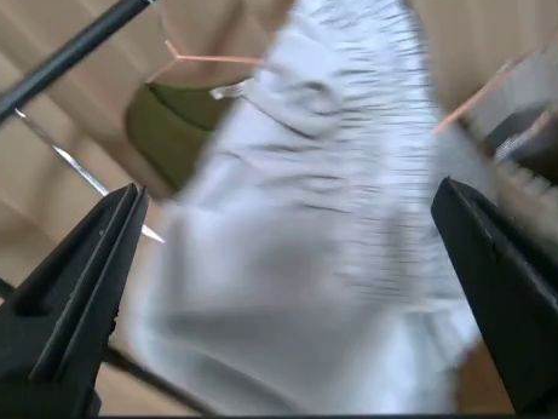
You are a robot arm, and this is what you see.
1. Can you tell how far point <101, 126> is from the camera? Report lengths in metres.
0.596
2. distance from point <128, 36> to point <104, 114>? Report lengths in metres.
0.123
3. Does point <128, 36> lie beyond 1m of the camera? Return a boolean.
false
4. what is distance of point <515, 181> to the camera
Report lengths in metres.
0.822
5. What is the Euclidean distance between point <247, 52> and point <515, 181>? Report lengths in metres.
0.591
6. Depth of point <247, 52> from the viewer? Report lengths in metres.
0.702
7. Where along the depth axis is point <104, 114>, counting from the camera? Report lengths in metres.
0.596
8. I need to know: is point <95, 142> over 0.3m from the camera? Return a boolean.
true
